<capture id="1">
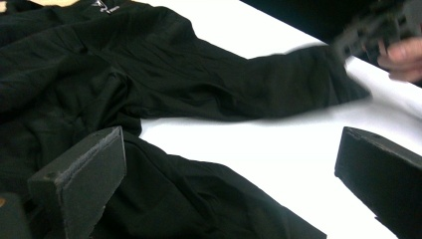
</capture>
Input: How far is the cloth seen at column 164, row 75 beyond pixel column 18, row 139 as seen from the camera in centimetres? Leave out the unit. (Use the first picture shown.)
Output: 8.4
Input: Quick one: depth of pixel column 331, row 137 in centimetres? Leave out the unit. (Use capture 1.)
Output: 25.2
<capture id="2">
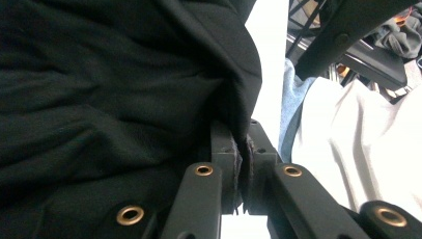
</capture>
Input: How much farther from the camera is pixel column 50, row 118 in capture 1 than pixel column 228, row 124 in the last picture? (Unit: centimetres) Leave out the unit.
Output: 6.6
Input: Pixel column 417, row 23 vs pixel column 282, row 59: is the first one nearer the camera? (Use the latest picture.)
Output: nope
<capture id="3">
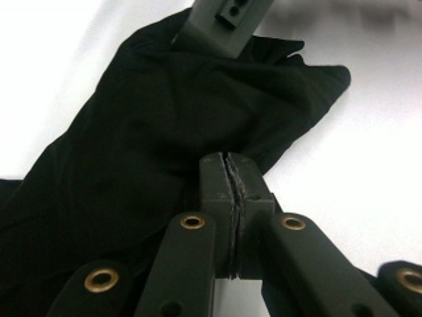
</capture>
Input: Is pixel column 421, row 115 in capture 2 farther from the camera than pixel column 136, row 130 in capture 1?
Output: yep
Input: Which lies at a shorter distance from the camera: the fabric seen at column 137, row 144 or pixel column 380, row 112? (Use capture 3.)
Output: fabric seen at column 137, row 144
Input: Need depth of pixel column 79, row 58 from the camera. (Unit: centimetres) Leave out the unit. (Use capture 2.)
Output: 11.7
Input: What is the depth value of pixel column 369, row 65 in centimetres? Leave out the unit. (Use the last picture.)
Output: 15.3
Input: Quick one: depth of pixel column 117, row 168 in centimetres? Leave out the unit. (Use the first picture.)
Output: 8.1
